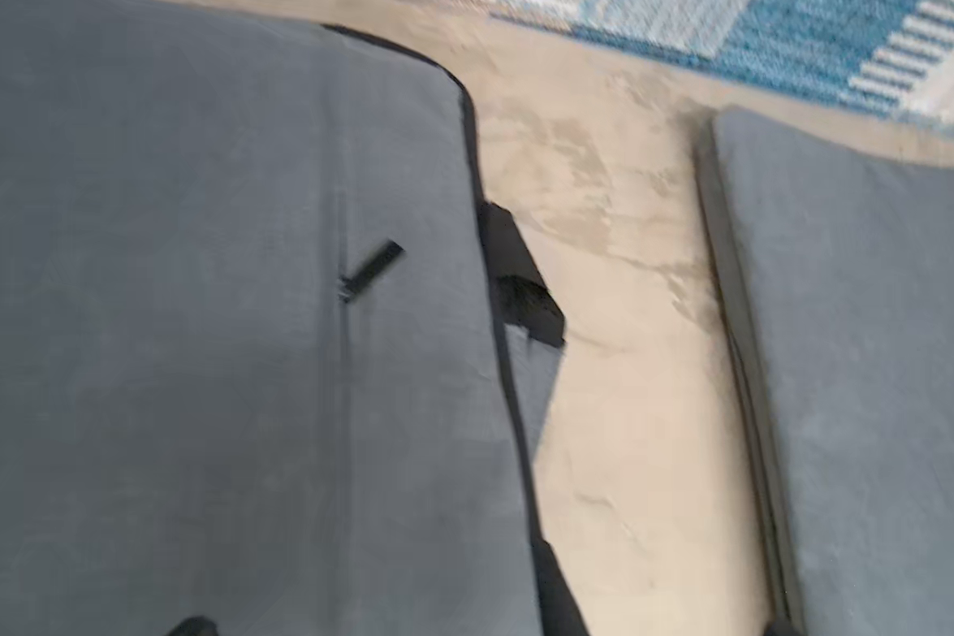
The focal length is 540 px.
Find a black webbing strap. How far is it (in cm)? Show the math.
Pixel: (530, 308)
Opposite edges: (480, 215), (547, 344)
Size in pixels = sqrt((547 - 480)**2 + (344 - 215)**2) = 145 px
Actual size ~ 6.7 cm
Depth = focal length * actual size / size in pixels = 540 * 6.7 / 145 = 25.0 cm
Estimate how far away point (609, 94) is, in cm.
38.5
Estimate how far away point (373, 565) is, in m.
0.18
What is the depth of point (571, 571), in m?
0.23
